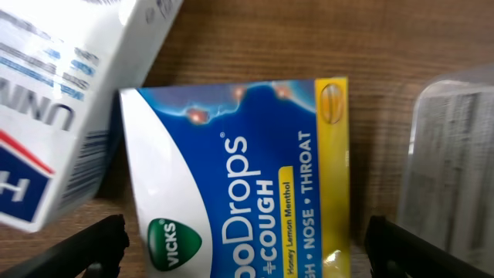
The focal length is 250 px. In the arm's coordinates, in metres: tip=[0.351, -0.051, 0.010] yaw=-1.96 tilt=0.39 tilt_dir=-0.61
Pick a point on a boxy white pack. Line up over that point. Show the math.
Boxy white pack: pixel (79, 45)
Spot straight below the gripper: (245, 228)
Gap right in the picture ≈ -0.050 m
Gap up in the picture ≈ 0.063 m
Picture right, in the arm's axes = (cos(yaw), sin(yaw)) = (cos(-1.96), sin(-1.96)) = (-0.379, -0.925)
Picture up, in the arm's axes = (-sin(yaw), cos(yaw)) = (0.925, -0.379)
Move = gap right × picture right + gap up × picture up = -0.050 × (-0.379, -0.925) + 0.063 × (0.925, -0.379) = (0.077, 0.022) m
New position = tip + move = (0.351, -0.051) + (0.077, 0.022) = (0.428, -0.029) m
Length of the move = √(0.077² + 0.022²) = 0.080 m
Lined up to begin with (within 0.02 m)? 0.080 ≥ 0.02, so no
